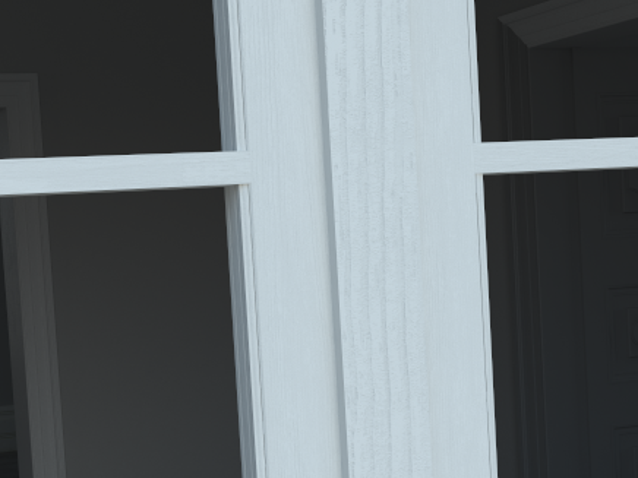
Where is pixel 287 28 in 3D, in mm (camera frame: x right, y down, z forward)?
(-18, -113, 715)

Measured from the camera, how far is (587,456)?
4828 mm

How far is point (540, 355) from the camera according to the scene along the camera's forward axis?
15.6 feet

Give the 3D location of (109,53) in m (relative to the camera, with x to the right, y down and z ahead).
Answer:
(-0.88, -0.78, 5.43)

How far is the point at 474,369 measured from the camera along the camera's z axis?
77 centimetres

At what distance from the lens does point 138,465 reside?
5422 millimetres

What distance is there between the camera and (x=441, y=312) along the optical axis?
0.75 m

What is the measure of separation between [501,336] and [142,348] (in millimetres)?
1499

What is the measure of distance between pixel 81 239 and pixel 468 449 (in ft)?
15.4

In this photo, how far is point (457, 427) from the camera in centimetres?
76

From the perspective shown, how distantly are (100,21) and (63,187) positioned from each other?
4.91 meters

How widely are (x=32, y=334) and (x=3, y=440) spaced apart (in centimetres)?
486

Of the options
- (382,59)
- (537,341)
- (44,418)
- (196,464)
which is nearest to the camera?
(382,59)

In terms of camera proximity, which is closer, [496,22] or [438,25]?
[438,25]

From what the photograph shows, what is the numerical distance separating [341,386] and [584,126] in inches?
167

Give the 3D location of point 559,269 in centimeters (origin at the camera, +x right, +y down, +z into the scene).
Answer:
(85, 12, 479)

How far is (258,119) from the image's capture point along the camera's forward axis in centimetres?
70

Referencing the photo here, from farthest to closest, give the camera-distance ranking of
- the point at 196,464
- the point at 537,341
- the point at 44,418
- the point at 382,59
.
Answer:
the point at 196,464 → the point at 44,418 → the point at 537,341 → the point at 382,59

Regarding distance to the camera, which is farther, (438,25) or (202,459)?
(202,459)

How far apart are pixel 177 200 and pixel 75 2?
0.93 metres

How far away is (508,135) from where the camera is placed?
15.8 feet

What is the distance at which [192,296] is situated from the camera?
18.3 ft

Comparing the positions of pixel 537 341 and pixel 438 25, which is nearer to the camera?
pixel 438 25
